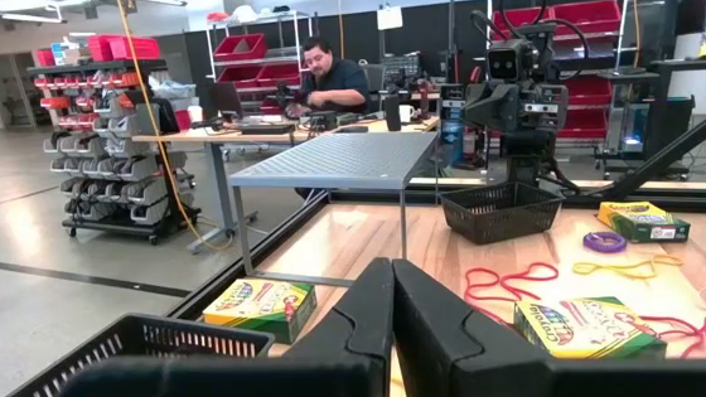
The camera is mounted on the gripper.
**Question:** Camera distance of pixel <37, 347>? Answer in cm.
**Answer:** 176

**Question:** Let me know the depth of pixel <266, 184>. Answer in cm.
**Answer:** 48

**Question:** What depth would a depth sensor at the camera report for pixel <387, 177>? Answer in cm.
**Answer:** 45

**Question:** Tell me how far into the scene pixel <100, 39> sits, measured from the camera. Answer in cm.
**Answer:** 249

